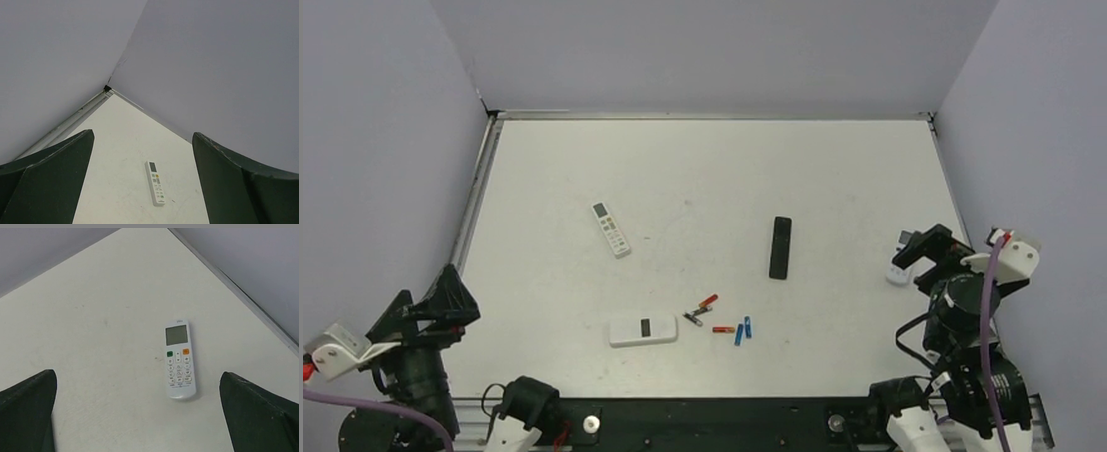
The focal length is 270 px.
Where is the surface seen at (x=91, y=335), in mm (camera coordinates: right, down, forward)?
(-111, -9, 520)

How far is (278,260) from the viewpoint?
1.336 feet

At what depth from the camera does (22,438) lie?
0.347 ft

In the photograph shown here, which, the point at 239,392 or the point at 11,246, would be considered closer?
the point at 239,392

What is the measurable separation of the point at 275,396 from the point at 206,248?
544 mm

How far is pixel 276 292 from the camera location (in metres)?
0.449

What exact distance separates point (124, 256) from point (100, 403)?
1.113 feet

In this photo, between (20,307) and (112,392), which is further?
(20,307)

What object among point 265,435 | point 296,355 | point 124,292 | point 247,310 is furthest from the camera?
point 124,292

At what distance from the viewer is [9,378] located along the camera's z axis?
1.692 ft

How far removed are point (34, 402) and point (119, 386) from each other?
13.32 inches

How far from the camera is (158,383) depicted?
0.439 meters

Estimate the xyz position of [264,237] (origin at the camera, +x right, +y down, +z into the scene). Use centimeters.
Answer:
(17.2, -15.4, 40.9)

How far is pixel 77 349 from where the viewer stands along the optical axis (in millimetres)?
513

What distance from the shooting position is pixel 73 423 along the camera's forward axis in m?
0.438

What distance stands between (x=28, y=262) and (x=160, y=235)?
33.2 centimetres

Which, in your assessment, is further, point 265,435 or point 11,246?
point 11,246

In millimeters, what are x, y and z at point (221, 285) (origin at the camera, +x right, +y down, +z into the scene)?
(134, -102, 509)

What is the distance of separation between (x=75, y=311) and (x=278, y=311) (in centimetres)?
38.6

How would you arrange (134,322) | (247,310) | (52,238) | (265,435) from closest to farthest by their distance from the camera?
(265,435), (247,310), (134,322), (52,238)

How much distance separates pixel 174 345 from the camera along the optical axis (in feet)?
1.470

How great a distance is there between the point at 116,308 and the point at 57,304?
144 mm

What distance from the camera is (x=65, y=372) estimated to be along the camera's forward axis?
0.492 m
